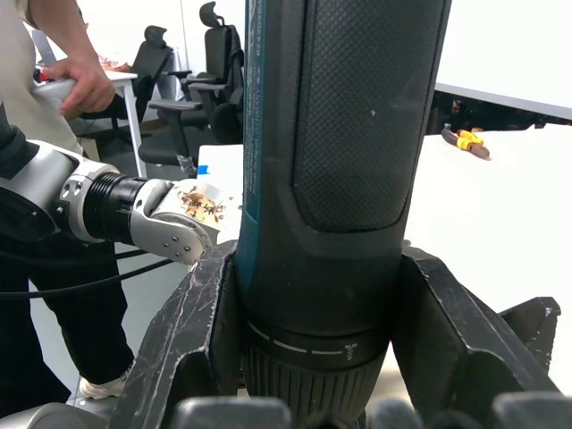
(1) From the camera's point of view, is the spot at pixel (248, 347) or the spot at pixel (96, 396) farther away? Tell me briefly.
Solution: Looks like the spot at pixel (96, 396).
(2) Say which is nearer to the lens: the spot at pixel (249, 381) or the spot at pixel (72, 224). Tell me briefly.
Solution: The nearer one is the spot at pixel (249, 381).
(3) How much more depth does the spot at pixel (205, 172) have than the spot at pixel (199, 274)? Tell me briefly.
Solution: 48.3cm more distance.
